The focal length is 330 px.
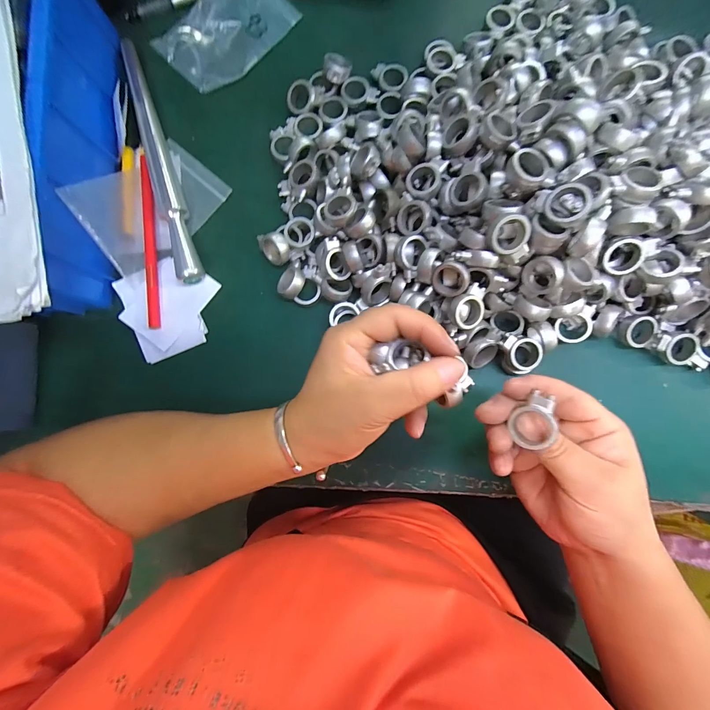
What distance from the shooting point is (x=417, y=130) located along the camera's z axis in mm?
264

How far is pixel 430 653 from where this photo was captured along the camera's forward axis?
7.14 inches

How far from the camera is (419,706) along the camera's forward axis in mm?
164

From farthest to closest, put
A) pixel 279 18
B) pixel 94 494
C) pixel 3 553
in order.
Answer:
1. pixel 279 18
2. pixel 94 494
3. pixel 3 553

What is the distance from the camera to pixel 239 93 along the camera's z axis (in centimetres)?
31.0

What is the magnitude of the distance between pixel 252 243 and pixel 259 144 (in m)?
0.096

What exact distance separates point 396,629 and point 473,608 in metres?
0.054

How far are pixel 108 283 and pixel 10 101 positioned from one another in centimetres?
12.4

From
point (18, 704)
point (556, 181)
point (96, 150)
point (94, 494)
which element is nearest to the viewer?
point (18, 704)

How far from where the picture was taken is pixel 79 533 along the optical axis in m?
0.169

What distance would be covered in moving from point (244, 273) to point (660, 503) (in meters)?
0.699

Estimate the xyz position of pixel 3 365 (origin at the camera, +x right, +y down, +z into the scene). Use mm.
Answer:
(-274, 8, 259)

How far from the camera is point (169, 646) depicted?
0.474 feet

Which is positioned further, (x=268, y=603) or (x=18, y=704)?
(x=268, y=603)

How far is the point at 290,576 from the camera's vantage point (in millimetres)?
187

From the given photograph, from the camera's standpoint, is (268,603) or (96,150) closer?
(268,603)

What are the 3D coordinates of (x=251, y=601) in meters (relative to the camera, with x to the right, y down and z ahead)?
(-0.052, 0.124, 0.167)

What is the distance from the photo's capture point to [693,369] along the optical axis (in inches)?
10.48

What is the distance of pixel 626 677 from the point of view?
0.215 metres

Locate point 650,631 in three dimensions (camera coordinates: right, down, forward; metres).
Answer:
(0.177, 0.166, 0.199)

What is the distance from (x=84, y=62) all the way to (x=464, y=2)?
34.1 cm

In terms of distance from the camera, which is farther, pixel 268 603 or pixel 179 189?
pixel 179 189

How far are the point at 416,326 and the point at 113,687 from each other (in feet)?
0.654
